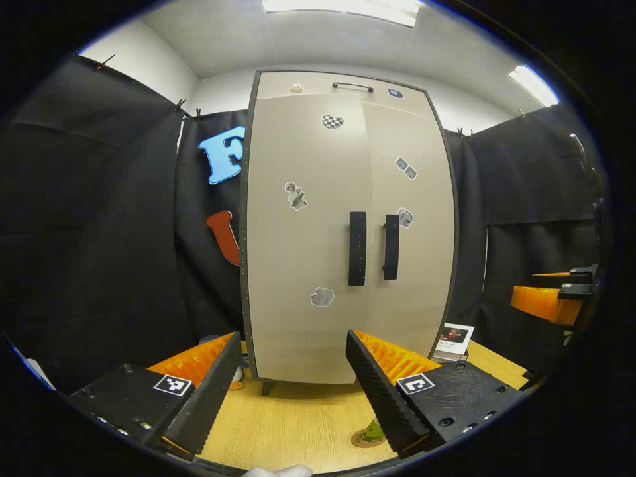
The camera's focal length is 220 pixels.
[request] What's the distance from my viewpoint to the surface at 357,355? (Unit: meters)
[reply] Approx. 0.123 m.
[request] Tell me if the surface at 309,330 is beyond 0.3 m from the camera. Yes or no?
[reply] Yes.
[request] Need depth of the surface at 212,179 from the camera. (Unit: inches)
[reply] Approx. 35.0 in.
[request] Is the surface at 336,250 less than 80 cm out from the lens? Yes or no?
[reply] Yes.
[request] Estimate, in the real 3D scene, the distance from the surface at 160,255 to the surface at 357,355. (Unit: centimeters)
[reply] Approx. 89.7 cm.
